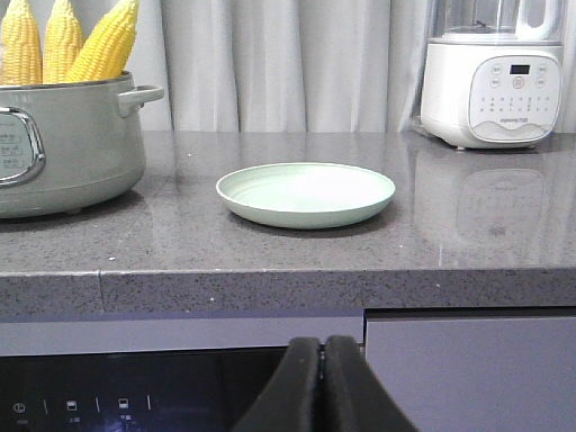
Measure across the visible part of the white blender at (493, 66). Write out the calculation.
Actual size: about 21.6 cm
Edge pixels: (426, 64), (561, 69)
Apparent size = sqrt((561 - 426)^2 + (69 - 64)^2) = 135 px
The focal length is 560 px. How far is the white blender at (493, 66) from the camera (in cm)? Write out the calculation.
Distance = focal length * actual size / apparent size = 560 * 21.6 / 135 = 89.6 cm
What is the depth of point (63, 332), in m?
0.495
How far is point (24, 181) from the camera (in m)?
0.534
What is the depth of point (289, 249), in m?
0.530
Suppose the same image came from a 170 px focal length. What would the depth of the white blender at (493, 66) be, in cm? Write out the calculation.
Distance = focal length * actual size / apparent size = 170 * 21.6 / 135 = 27.2 cm
